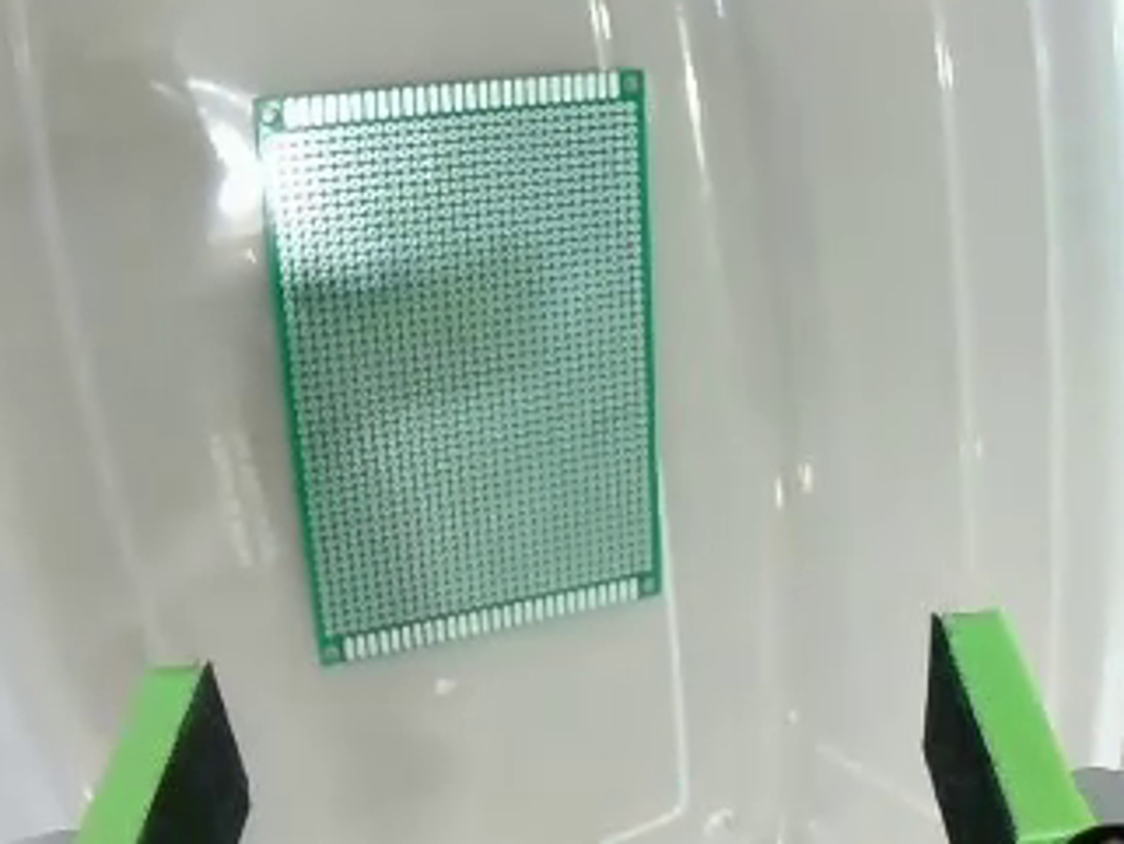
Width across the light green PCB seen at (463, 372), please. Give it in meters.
Close to 0.080 m.
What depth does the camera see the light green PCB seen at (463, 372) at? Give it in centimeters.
I'd estimate 26.7 cm.
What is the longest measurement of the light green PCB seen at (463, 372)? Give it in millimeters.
I'd put the light green PCB seen at (463, 372) at 121 mm.
